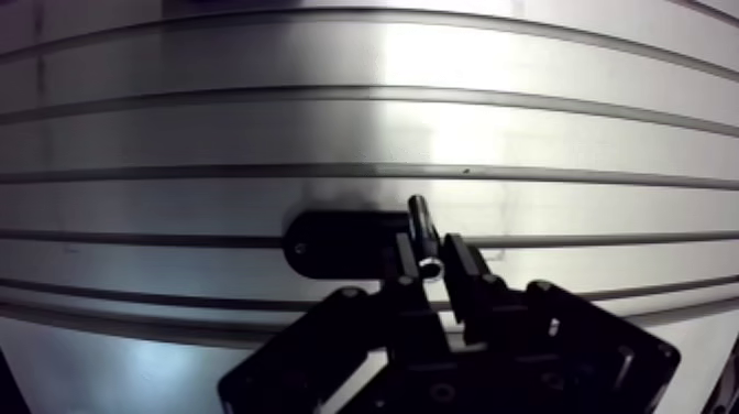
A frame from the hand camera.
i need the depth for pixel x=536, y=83 Around 253 mm
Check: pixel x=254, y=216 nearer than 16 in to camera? Yes
